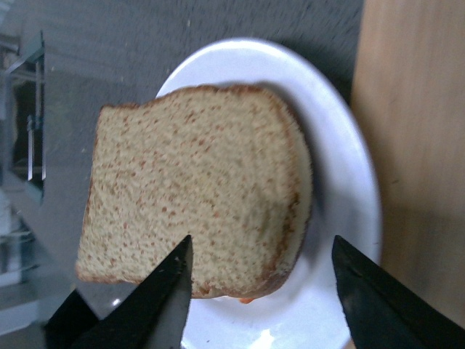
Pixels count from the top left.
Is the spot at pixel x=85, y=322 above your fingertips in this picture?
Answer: No
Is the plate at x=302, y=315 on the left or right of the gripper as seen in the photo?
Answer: Right
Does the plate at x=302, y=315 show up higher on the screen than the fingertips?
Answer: No
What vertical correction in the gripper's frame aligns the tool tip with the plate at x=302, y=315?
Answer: Down: 4.9 centimeters
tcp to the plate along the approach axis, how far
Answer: 0.6 centimeters
